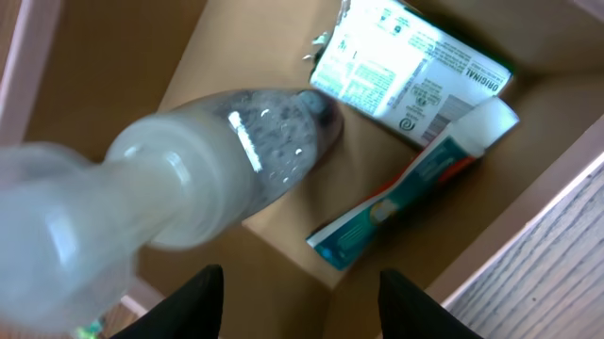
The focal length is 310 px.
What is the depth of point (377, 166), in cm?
19.5
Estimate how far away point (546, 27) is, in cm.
10.2
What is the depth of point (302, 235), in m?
0.220
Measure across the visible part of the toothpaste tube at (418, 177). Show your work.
Actual span ~ 13.8 cm
Opposite edges: (322, 256), (508, 106)
Apparent span = sqrt((508 - 322)**2 + (256 - 106)**2) = 239 px
